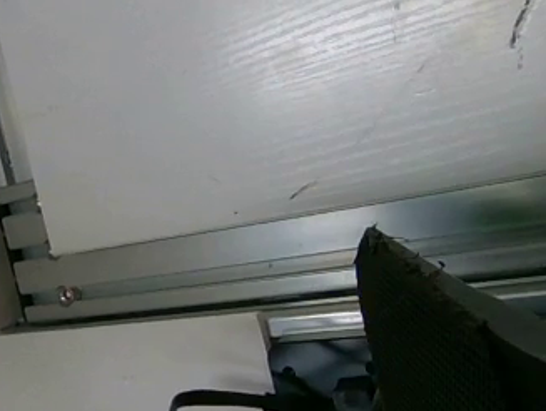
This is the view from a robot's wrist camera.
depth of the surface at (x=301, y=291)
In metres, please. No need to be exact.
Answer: 0.32m
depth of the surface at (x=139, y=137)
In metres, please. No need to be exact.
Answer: 0.33m
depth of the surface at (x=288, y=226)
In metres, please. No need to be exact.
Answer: 0.32m
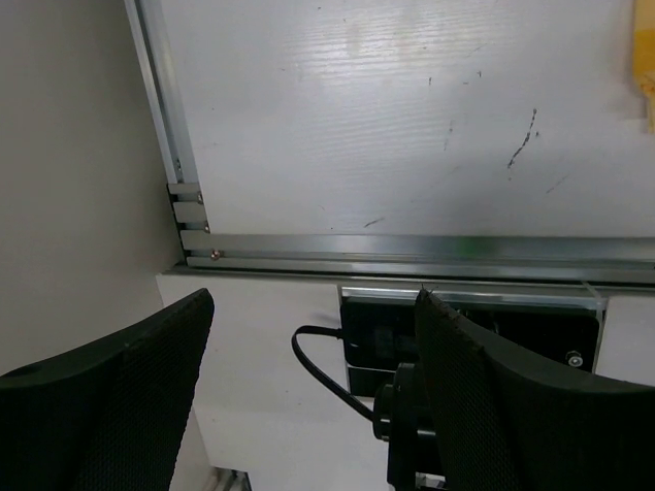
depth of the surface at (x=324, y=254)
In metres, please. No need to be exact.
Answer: 0.36m
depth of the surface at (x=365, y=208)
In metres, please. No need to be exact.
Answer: 0.33m
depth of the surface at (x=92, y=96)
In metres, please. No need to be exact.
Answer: 0.33m
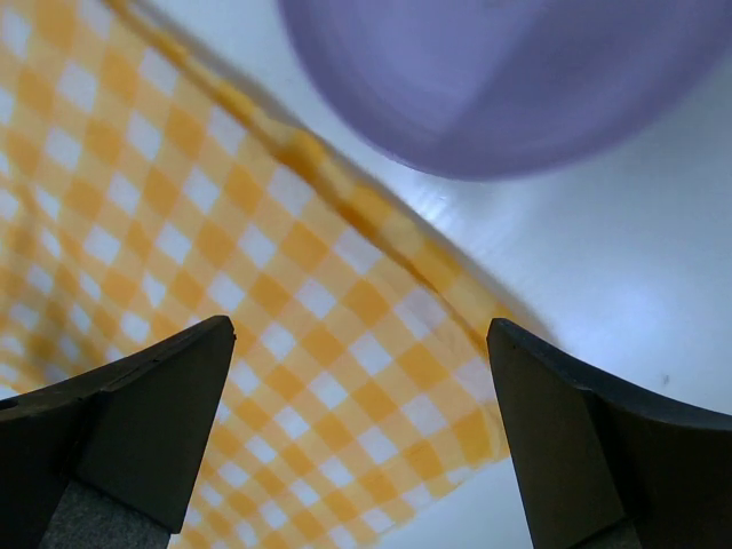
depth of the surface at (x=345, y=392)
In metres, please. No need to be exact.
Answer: 0.31m
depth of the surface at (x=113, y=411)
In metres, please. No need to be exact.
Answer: 0.08m
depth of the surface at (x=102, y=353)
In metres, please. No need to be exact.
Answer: 0.41m
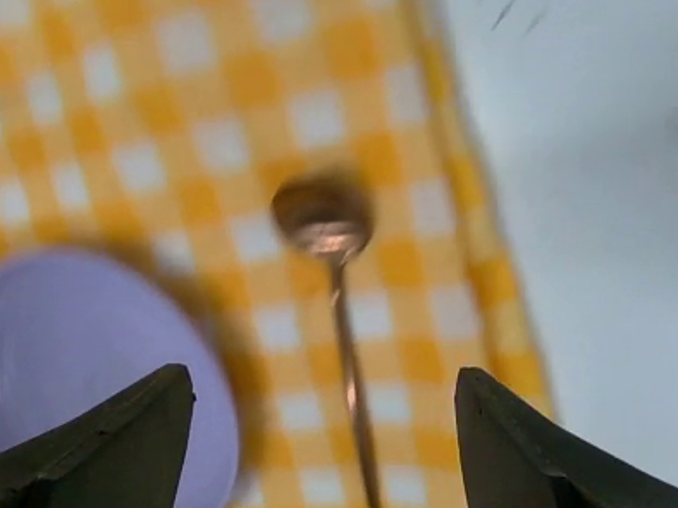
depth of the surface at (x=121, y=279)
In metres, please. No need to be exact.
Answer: 0.38m
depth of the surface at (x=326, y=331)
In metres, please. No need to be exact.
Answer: 0.36m
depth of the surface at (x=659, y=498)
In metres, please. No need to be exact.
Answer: 0.08m
